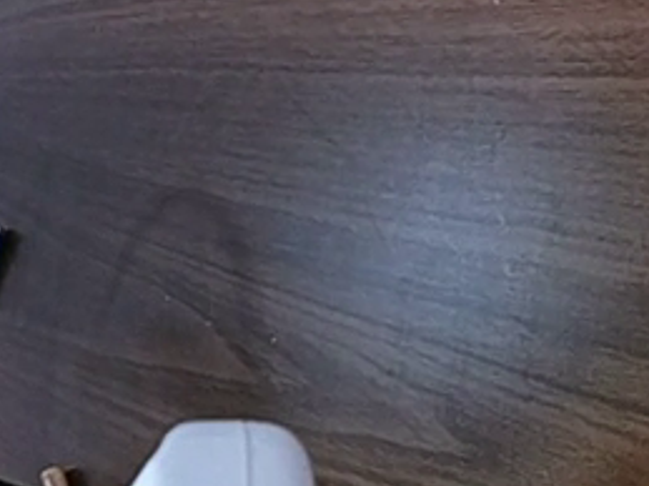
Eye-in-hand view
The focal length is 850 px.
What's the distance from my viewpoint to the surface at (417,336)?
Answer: It's 9.3 inches away.
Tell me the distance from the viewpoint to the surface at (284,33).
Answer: The camera is 11.6 inches from the surface at (284,33).
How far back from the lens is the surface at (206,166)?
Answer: 12.3 inches.
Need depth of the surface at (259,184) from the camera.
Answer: That's 11.4 inches.
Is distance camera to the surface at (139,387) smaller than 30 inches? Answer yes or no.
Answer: yes
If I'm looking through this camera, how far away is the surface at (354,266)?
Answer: It's 10.1 inches away.
